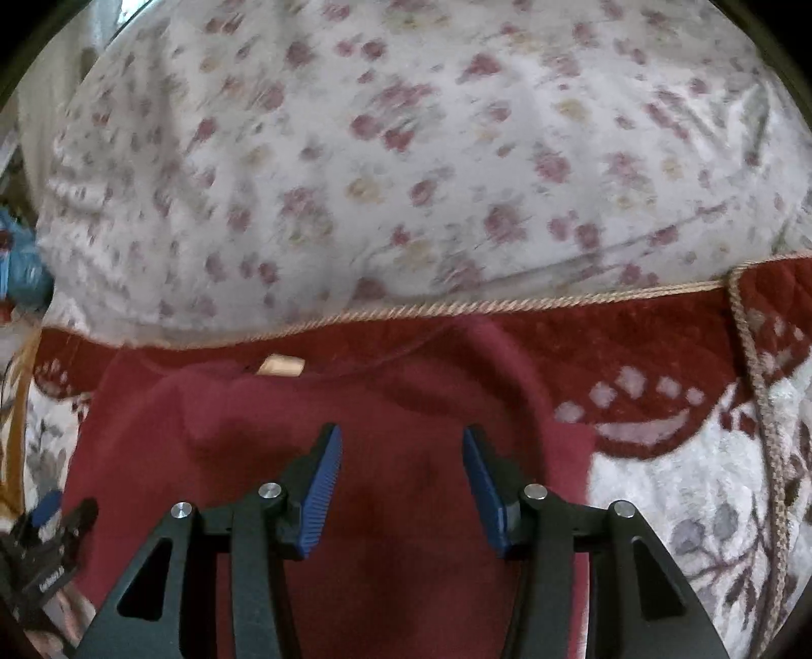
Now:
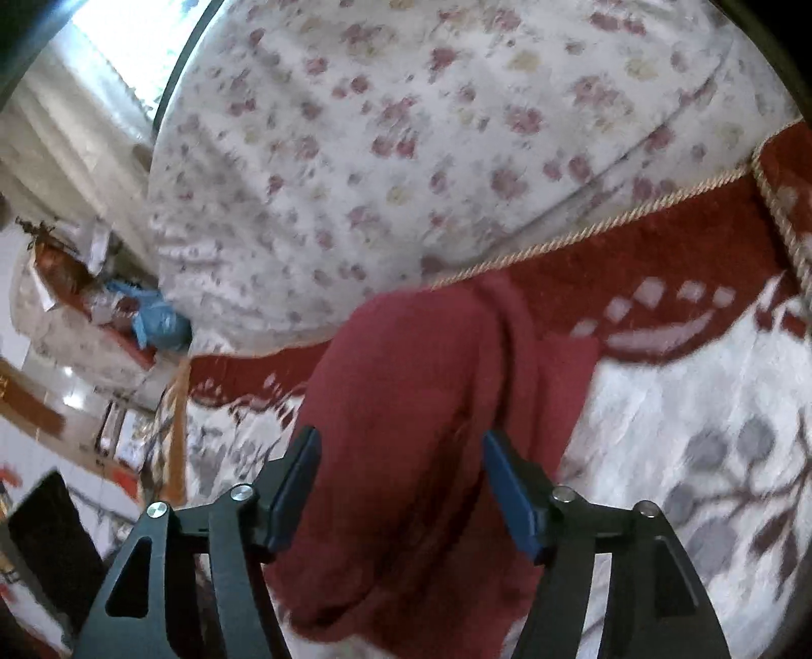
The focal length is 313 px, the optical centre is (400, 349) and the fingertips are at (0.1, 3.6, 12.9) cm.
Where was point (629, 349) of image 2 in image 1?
[619, 441]
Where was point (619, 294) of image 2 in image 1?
[600, 377]
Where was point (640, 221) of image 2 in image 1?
[619, 304]
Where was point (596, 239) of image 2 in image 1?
[572, 310]
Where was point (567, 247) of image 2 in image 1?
[539, 311]
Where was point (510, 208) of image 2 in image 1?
[496, 251]
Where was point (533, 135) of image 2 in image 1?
[554, 185]
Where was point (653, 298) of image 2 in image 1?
[635, 388]
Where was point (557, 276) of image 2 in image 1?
[529, 340]
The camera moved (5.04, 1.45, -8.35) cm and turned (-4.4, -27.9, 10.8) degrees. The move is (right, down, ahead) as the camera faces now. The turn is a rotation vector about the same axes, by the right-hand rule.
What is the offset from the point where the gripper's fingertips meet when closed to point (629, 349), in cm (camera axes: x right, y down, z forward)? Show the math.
Same point in image 1: (619, 441)
Lens distortion: too large to triangulate
Depth ≈ 15.3 cm
Right of the camera ≈ 13.9 cm
Down from the camera ≈ 0.0 cm
Offset = (right, down, depth) - fingertips = (13.9, 0.0, 15.3) - (0.1, 3.6, 12.9) = (13.8, -3.6, 2.4) cm
Would the fingertips close on that exact spot? no
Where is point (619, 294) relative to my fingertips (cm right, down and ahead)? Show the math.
Same point in image 1: (600, 377)
Lens distortion: large, but it has little effect on this depth
Corrected for the turn = (600, 377) rotated by (4.4, 27.9, -10.8) degrees = (953, 277)
Disparity in x = 953 - 619 = 334 px
Pixels from centre = 953 - 400 = 553 px
Depth = (focal length * move right - pixels from centre * move ahead) / disparity = (313 * 5.04 - 553 * (-8.35)) / 334 = (1577.52 - (-4617.55)) / 334 = 6195.07 / 334 = 18.5 cm
Right of the camera ≈ 15.9 cm
Down from the camera ≈ -4.1 cm
Offset = (right, down, depth) - fingertips = (15.9, -4.1, 18.5) - (0.1, 3.6, 12.9) = (15.8, -7.7, 5.6) cm
Would the fingertips close on that exact spot? no
